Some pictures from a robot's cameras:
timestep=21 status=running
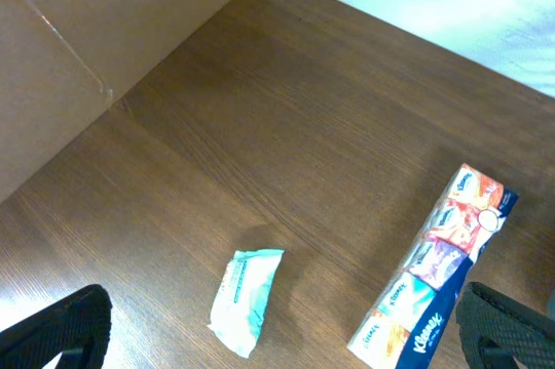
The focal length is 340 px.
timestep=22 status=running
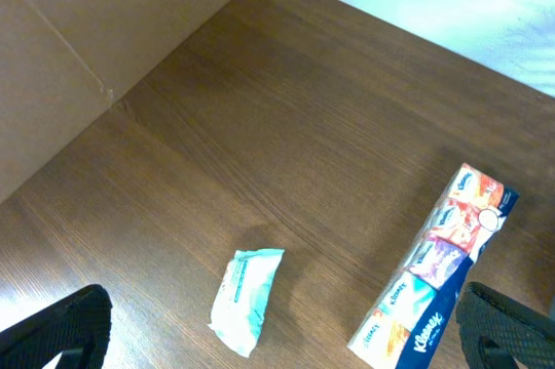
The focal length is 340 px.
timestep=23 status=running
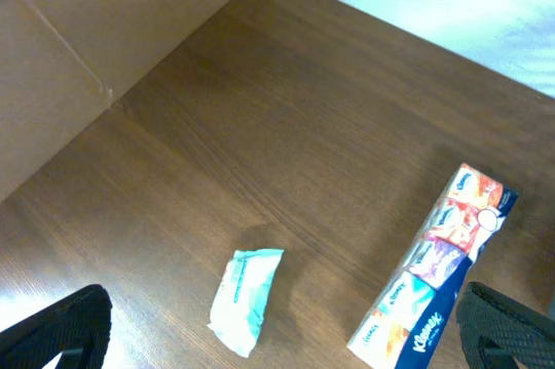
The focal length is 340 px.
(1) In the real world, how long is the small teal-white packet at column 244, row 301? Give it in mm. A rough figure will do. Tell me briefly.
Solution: Looks like 113 mm.
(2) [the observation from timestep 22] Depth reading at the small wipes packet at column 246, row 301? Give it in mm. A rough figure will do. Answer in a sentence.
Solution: The depth is 386 mm.
